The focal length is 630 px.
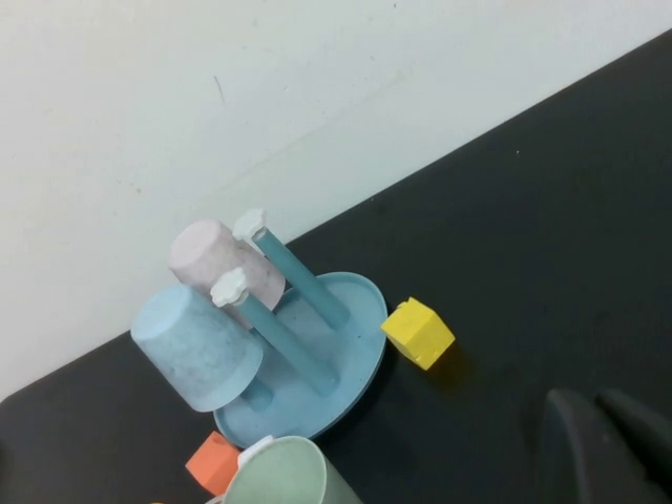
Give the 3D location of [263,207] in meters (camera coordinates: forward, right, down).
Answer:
(0.573, -0.058, -0.047)

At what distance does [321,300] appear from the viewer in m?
0.456

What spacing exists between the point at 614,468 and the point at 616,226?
34.3 centimetres

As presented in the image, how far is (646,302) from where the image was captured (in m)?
0.350

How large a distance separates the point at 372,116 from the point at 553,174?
154 millimetres

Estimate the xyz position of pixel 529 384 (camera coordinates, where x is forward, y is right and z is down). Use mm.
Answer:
(355, 113, 70)

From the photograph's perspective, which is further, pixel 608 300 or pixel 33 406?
pixel 33 406

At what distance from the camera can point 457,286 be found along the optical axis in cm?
43.6

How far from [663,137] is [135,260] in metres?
0.449

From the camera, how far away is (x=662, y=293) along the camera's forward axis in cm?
34.8

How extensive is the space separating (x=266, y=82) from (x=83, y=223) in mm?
214

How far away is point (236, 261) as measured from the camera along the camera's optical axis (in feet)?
1.400

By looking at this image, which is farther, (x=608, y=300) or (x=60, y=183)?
(x=60, y=183)

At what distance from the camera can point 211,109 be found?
512 millimetres

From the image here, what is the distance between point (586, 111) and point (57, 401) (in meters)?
0.544

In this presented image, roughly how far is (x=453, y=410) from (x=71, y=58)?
371mm

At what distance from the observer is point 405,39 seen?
0.487m

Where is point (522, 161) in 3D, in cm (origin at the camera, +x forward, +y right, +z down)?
(48.6, 14.8, -7.5)

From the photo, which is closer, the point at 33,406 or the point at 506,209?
the point at 506,209

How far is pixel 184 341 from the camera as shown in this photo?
0.387 m

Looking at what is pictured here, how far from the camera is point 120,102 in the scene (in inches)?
19.77
